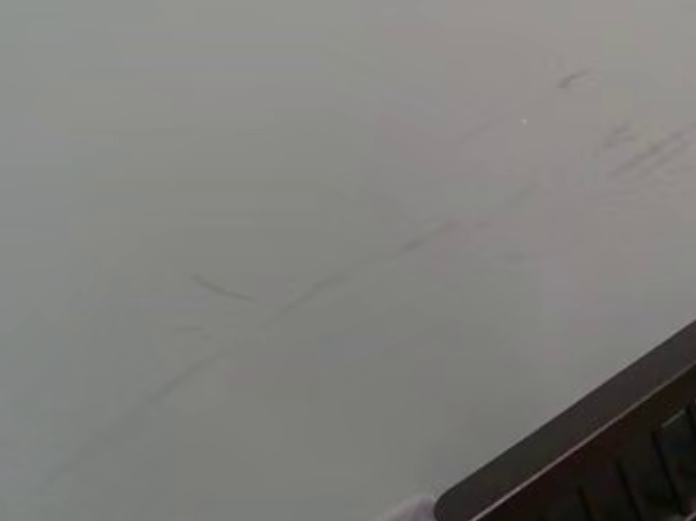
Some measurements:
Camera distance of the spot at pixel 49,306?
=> Roughly 38.7 cm from the viewpoint.
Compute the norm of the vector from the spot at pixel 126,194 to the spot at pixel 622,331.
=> My estimate is 29.9 cm.
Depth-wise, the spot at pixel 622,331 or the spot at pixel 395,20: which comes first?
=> The spot at pixel 395,20 is in front.
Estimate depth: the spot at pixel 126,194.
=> The camera is 38.4 cm from the spot at pixel 126,194.
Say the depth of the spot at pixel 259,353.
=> The spot at pixel 259,353 sits about 41.3 cm away.
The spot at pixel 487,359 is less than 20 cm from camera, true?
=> no
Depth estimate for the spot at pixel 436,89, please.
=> Maybe 41.1 cm.
